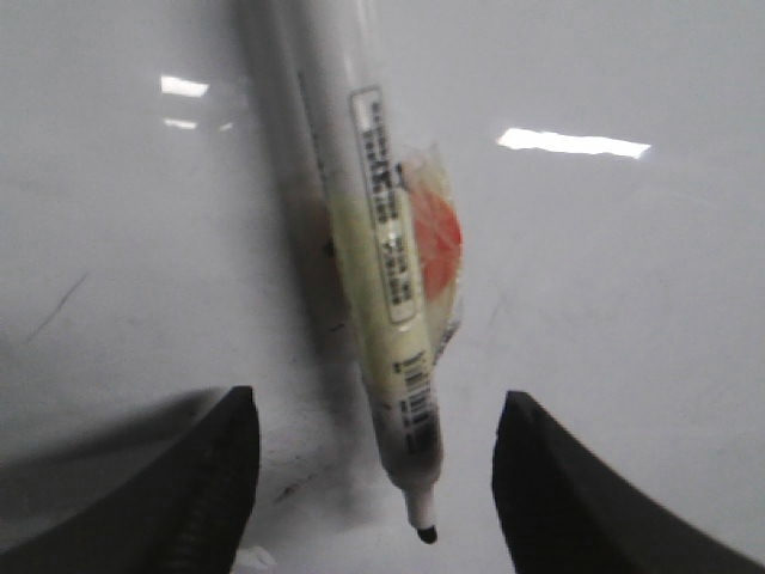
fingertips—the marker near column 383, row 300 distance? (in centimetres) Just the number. 2.8
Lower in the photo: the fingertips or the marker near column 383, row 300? the fingertips
